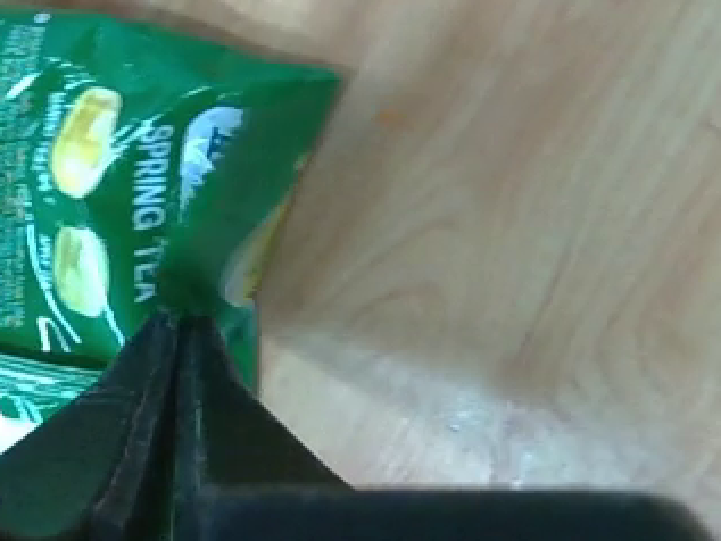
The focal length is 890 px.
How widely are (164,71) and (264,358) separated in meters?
0.055

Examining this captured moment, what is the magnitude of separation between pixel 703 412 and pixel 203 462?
0.071 m

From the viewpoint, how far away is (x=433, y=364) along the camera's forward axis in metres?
0.140

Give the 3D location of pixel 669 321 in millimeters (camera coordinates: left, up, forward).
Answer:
(-39, -6, 120)

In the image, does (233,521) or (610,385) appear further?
(610,385)

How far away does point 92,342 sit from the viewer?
5.51 inches

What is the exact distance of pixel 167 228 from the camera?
0.129 metres

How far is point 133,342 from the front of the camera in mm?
125

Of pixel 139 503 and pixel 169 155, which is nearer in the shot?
pixel 139 503

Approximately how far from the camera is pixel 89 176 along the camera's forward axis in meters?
0.127

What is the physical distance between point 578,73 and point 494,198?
0.80 inches

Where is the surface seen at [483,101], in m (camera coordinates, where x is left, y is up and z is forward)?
(-0.016, 0.022, 0.119)

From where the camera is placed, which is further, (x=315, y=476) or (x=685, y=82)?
(x=685, y=82)

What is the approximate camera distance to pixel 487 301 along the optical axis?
13.1cm

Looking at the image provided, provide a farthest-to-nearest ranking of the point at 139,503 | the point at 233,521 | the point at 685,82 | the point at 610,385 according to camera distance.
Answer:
the point at 610,385, the point at 685,82, the point at 139,503, the point at 233,521

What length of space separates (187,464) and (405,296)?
5.9cm

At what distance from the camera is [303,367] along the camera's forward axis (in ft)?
0.499

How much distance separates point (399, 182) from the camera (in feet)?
0.425

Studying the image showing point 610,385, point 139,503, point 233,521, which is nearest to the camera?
point 233,521

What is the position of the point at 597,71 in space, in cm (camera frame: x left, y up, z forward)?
(-2.8, 2.4, 11.1)

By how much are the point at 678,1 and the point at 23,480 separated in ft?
0.283

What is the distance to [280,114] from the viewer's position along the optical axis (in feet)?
0.411
